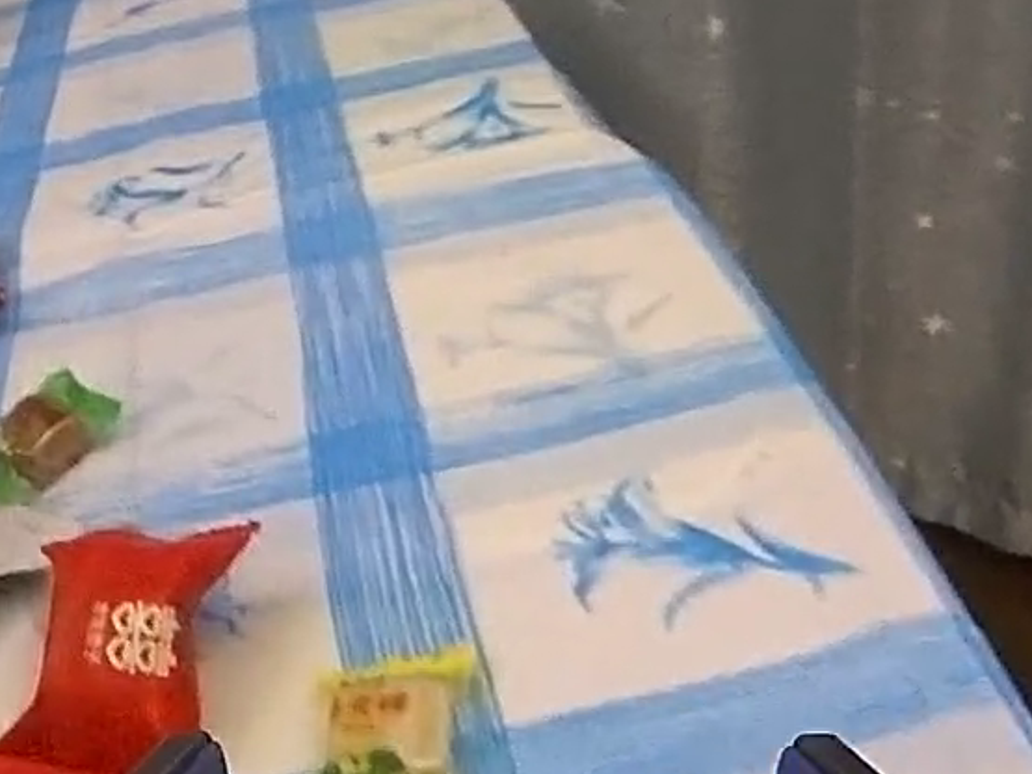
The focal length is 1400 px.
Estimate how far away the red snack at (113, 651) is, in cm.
28.4
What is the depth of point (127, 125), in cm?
52.3
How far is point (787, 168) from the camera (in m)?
1.064
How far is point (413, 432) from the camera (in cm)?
34.9
